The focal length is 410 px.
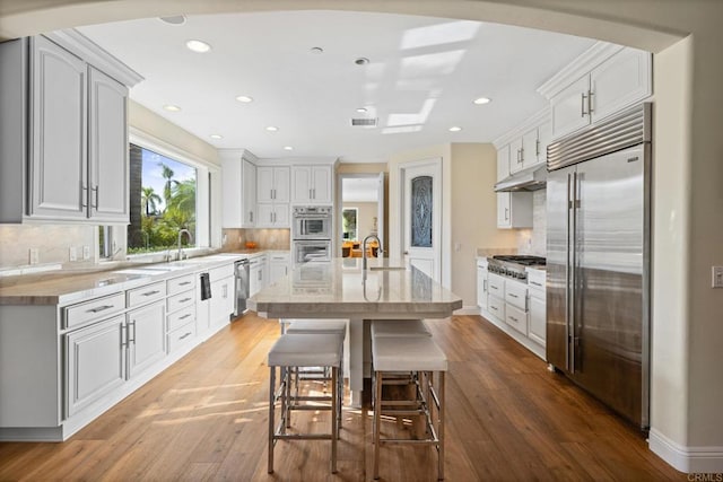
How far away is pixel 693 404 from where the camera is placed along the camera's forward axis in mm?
2082

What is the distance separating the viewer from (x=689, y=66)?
2061 millimetres

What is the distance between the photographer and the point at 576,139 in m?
3.06

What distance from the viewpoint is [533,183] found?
4.38 m

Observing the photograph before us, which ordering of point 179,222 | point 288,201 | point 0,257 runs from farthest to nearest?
point 288,201 → point 179,222 → point 0,257

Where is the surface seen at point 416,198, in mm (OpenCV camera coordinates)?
(880, -689, 6590)

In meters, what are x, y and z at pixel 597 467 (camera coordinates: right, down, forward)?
(1.23, 1.18, 2.13)

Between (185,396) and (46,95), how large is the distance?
2194 mm

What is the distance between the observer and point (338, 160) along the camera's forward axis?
7273 millimetres

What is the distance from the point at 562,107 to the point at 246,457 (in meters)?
3.40

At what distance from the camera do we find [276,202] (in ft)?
23.5

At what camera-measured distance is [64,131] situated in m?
2.60

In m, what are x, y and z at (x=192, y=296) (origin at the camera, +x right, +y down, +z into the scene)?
(-1.73, 0.57, 4.21)

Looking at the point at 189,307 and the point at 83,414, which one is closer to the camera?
the point at 83,414

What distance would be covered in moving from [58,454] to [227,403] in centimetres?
98

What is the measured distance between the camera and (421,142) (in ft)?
19.7

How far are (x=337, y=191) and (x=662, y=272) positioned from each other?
5.63 m

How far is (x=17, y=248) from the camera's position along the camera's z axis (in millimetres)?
2709

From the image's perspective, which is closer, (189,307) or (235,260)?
(189,307)

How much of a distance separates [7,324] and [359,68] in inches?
113

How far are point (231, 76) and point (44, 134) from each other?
146 cm

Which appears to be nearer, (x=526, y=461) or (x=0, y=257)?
(x=526, y=461)

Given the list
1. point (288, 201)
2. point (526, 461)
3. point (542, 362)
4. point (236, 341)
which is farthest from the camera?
point (288, 201)
